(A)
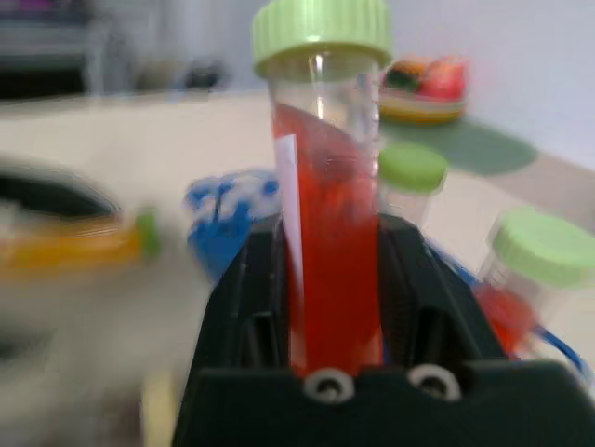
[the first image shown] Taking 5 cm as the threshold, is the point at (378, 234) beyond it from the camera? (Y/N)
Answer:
Y
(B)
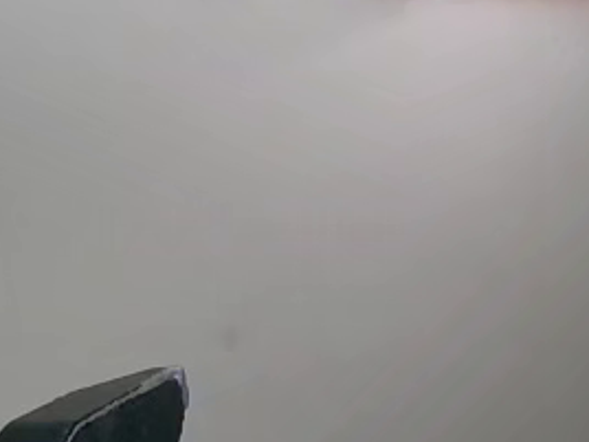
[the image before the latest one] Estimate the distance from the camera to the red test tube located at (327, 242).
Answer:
roughly 8.4 cm
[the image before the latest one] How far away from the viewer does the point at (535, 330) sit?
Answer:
roughly 14.4 cm
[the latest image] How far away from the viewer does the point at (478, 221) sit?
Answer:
roughly 17.4 cm
